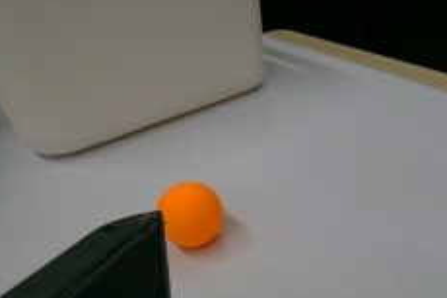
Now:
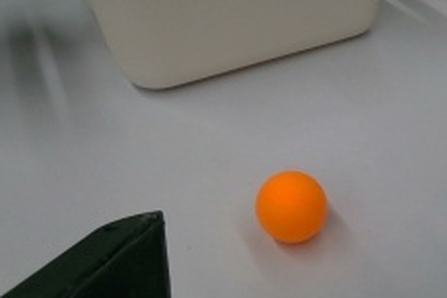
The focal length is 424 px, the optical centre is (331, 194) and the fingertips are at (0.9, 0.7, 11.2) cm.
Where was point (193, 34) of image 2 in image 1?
[90, 98]
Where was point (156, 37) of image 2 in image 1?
[54, 103]
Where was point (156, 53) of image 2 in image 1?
[56, 118]
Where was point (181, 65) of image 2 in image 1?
[82, 128]
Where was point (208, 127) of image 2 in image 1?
[113, 177]
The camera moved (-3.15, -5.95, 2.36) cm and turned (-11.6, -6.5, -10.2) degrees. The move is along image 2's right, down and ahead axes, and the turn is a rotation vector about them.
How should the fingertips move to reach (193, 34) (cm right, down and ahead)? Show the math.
Match in image 1: (90, 98)
Lens distortion: small
Corrected for the turn = (90, 98) rotated by (11.6, 6.5, 10.2) degrees = (163, -29)
Shift in y = -29 - 34 = -63 px
Pixels from centre = -29 - 194 = -223 px
Depth = (focal length · move down - pixels from centre · move ahead) / shift = (424 · (-5.95) - (-223) · 2.36) / (-63) = (-2522.8 - (-526.28)) / (-63) = -1996.52 / (-63) = 31.7 cm
Right of the camera = (x - centre x) · depth / focal length = (193 - 331) · 31.7 / 424 = -10.3 cm
Down from the camera = (y - centre y) · depth / focal length = (34 - 194) · 31.7 / 424 = -12.0 cm
From the fingertips = (right, down, depth) - fingertips = (-10.3, -12.0, 31.7) - (0.9, 0.7, 11.2) = (-11.2, -12.7, 20.5) cm
Between the fingers? no
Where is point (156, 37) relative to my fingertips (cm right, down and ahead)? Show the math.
Match in image 1: (54, 103)
Lens distortion: small
Corrected for the turn = (54, 103) rotated by (11.6, 6.5, 10.2) degrees = (128, -28)
Shift in y = -28 - 37 = -65 px
Pixels from centre = -28 - 194 = -222 px
Depth = (focal length · move down - pixels from centre · move ahead) / shift = (424 · (-5.95) - (-222) · 2.36) / (-65) = (-2522.8 - (-523.92)) / (-65) = -1998.88 / (-65) = 30.8 cm
Right of the camera = (x - centre x) · depth / focal length = (156 - 331) · 30.8 / 424 = -12.7 cm
Down from the camera = (y - centre y) · depth / focal length = (37 - 194) · 30.8 / 424 = -11.4 cm
From the fingertips = (right, down, depth) - fingertips = (-12.7, -11.4, 30.8) - (0.9, 0.7, 11.2) = (-13.6, -12.1, 19.6) cm
Between the fingers? no
